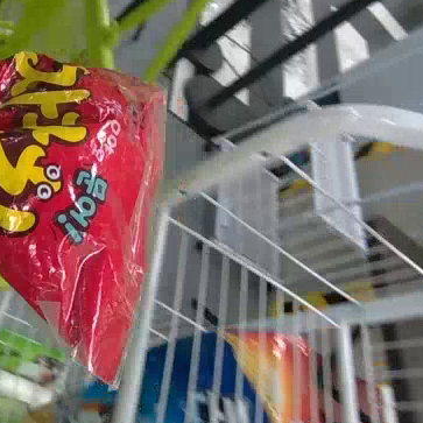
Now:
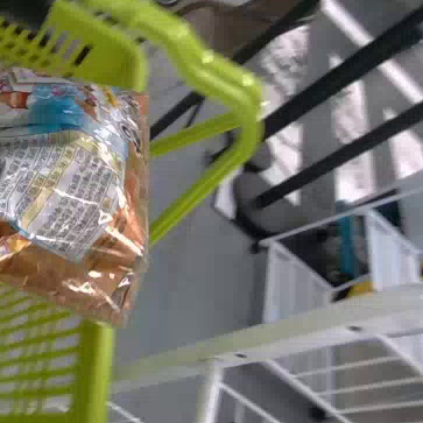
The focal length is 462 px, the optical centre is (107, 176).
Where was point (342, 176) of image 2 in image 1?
[287, 73]
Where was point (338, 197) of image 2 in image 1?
[283, 94]
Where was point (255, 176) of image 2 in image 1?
[207, 78]
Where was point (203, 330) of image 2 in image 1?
hidden
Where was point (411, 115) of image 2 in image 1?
[353, 8]
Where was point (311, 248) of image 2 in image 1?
hidden
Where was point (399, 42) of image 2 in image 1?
out of view
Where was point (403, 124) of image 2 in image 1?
[342, 16]
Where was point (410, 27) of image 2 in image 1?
out of view
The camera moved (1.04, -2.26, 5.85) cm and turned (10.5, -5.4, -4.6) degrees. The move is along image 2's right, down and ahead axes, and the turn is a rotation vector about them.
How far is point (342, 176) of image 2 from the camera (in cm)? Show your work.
Match in image 1: (287, 73)
Lens distortion: small
With the camera's turn undone = (287, 73) rotated by (-10.5, 5.4, 4.6) degrees = (339, 174)
Parallax in x = 339 - 342 = -3 px, too small to triangulate
Estimated depth: about 282.8 cm
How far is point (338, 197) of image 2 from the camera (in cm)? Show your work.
Match in image 1: (283, 94)
Lens distortion: small
With the camera's turn undone = (283, 94) rotated by (-10.5, 5.4, 4.6) degrees = (335, 194)
Parallax in x = 335 - 338 = -3 px, too small to triangulate
Estimated depth: about 265.5 cm
